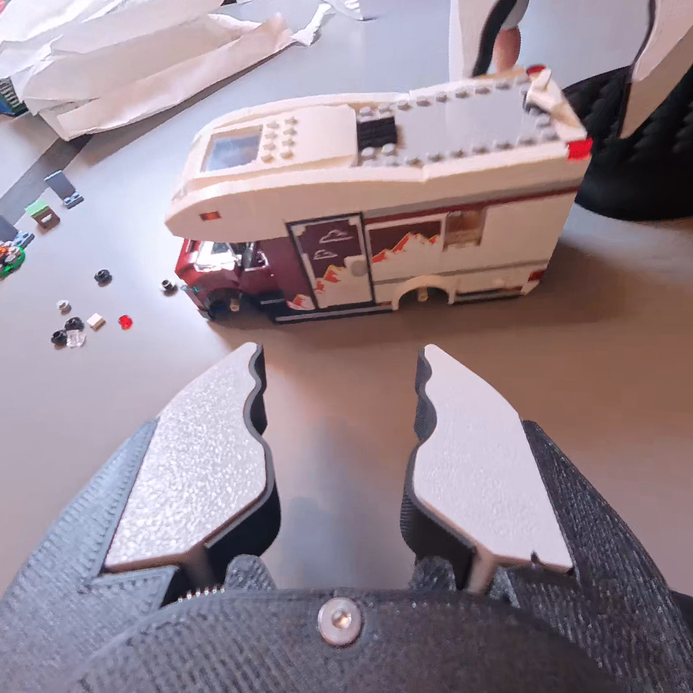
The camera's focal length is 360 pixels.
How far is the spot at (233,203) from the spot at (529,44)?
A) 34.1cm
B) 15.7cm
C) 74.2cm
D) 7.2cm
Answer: A)
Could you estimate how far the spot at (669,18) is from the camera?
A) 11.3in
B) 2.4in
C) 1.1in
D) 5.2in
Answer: D)
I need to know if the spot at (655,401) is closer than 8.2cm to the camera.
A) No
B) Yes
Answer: A)
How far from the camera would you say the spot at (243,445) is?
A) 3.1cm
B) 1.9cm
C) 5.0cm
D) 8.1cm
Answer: D)
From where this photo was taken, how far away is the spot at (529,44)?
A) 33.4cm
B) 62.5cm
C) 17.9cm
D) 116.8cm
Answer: A)
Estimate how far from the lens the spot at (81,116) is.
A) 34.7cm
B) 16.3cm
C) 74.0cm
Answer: A)
